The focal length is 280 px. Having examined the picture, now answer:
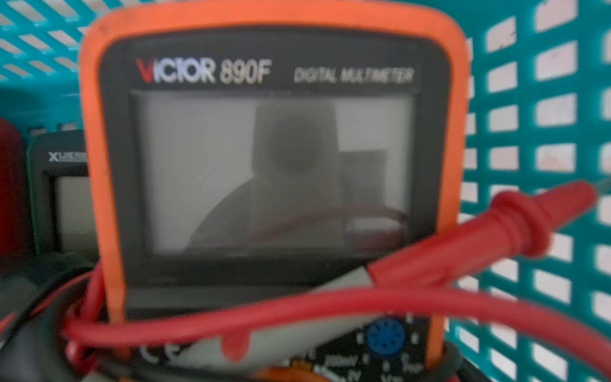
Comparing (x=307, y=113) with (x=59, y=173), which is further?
(x=59, y=173)

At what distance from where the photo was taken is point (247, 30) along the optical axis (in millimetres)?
63

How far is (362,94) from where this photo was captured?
0.219 ft

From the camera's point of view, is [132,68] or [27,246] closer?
[132,68]

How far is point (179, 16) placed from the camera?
0.062 m

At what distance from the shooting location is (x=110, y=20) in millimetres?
62

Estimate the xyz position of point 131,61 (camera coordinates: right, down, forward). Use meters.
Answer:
(-0.038, -0.026, 0.063)

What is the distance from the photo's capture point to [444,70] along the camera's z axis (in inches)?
2.66

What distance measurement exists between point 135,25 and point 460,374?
4.66 inches

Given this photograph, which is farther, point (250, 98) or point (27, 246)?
point (27, 246)

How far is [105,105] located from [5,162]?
103 millimetres

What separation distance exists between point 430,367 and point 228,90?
0.083 metres

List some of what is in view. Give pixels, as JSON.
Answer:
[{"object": "orange multimeter", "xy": [273, 154]}]

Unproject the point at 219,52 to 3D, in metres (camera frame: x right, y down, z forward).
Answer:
(-0.019, -0.028, 0.063)

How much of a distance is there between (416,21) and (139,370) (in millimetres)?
96

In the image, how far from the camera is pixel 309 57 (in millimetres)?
64

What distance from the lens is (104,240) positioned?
6.9 cm

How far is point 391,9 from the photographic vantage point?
65mm
